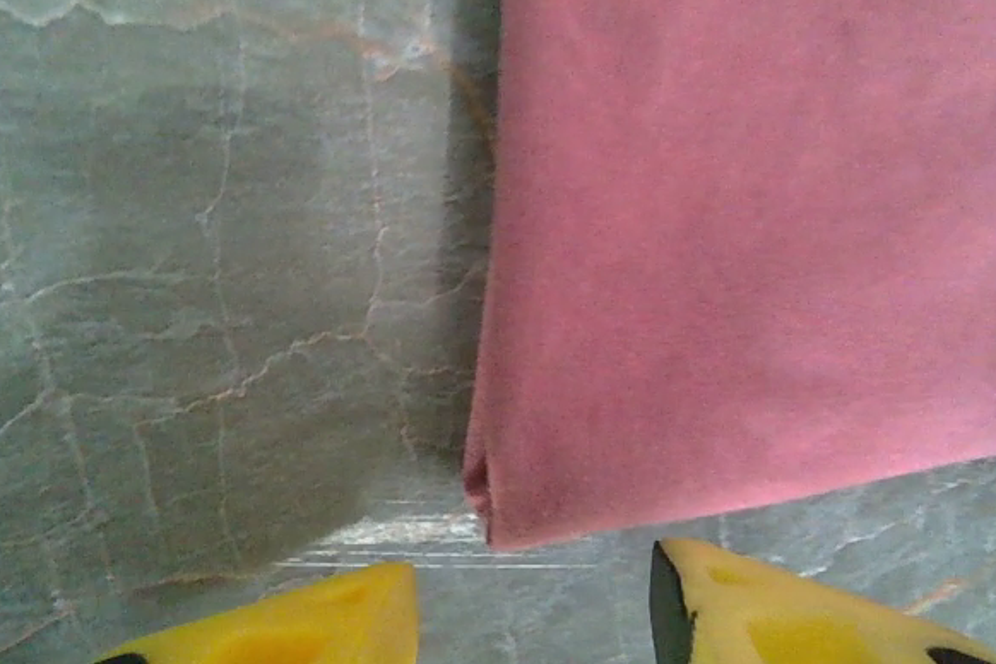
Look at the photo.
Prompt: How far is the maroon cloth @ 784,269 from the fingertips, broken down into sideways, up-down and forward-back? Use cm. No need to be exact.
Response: 5 cm to the right; 3 cm up; 5 cm forward.

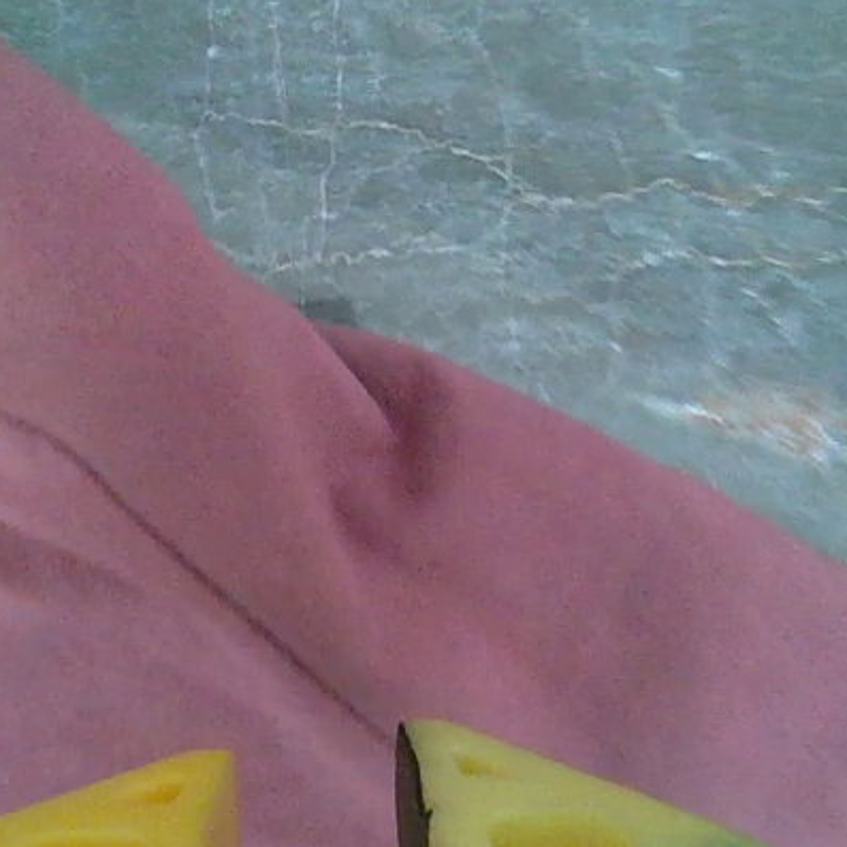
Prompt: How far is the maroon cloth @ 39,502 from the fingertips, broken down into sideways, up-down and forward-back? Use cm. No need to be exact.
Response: 4 cm to the left; 1 cm up; 4 cm forward.

